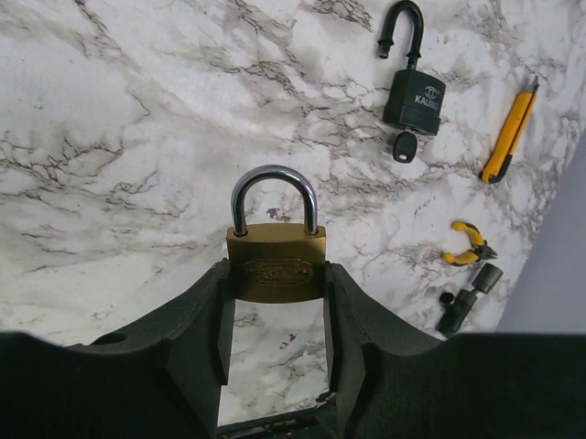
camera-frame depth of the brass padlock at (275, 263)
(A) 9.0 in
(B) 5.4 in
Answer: (B)
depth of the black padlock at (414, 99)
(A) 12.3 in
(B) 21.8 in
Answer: (A)
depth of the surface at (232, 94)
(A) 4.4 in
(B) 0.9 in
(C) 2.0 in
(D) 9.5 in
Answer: (D)
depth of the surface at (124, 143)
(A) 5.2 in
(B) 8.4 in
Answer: (B)
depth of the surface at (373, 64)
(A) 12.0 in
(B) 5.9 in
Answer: (A)
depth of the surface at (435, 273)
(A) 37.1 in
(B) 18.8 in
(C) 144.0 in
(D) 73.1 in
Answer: (B)
